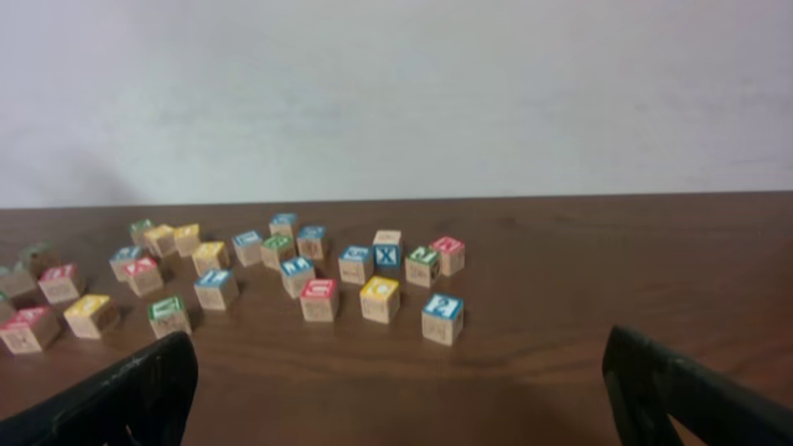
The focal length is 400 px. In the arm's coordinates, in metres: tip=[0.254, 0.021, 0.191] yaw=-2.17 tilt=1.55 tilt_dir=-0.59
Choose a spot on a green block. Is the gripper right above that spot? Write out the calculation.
Green block: pixel (169, 305)
Where the gripper would land: below the picture
Gap right in the picture ~ -0.232 m
Gap up in the picture ~ 0.241 m
Picture right, in the arm's axes = (cos(yaw), sin(yaw)) = (cos(-2.17), sin(-2.17)) = (-0.564, -0.826)
Picture up, in the arm's axes = (-sin(yaw), cos(yaw)) = (0.826, -0.564)
Move = gap right * picture right + gap up * picture up = -0.232 * (-0.564, -0.826) + 0.241 * (0.826, -0.564) = (0.330, 0.056) m
Goal = tip + move = (0.254, 0.021) + (0.330, 0.056) = (0.584, 0.077) m
Length of the move = sqrt(0.330**2 + 0.056**2) = 0.335 m
Lined up (within 0.02 m)? 0.335 >= 0.02, so no
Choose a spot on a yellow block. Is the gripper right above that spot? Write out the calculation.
Yellow block: pixel (381, 286)
Where the gripper would land: below the picture
Gap right in the picture ~ -0.027 m
Gap up in the picture ~ 0.254 m
Picture right, in the arm's axes = (cos(yaw), sin(yaw)) = (cos(-2.17), sin(-2.17)) = (-0.564, -0.826)
Picture up, in the arm's axes = (-sin(yaw), cos(yaw)) = (0.826, -0.564)
Move = gap right * picture right + gap up * picture up = -0.027 * (-0.564, -0.826) + 0.254 * (0.826, -0.564) = (0.225, -0.121) m
Goal = tip + move = (0.254, 0.021) + (0.225, -0.121) = (0.479, -0.100) m
Length of the move = sqrt(0.225**2 + (-0.121)**2) = 0.255 m
Lined up (within 0.02 m)? 0.255 >= 0.02, so no
